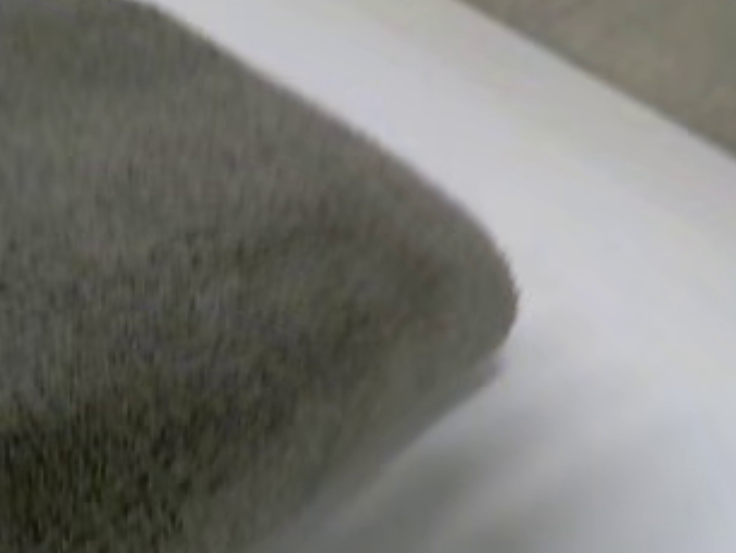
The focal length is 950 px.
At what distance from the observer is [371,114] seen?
478 mm

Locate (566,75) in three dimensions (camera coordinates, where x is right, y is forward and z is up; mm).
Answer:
(143, 675, 145)

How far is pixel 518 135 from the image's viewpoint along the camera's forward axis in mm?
529

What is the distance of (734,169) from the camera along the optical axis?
61.7cm

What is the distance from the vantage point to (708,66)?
0.640m

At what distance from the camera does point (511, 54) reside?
675mm

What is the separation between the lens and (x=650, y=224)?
18.95 inches

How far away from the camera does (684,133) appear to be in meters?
0.652

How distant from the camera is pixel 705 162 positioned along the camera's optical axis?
23.87 inches

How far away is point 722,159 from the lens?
0.625m
